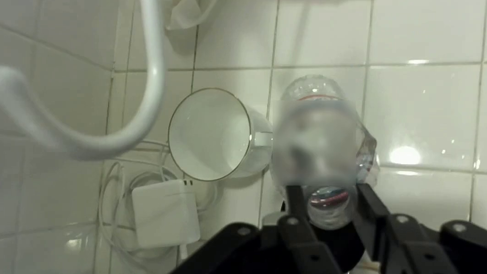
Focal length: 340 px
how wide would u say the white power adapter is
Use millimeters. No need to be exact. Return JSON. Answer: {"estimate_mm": 78}
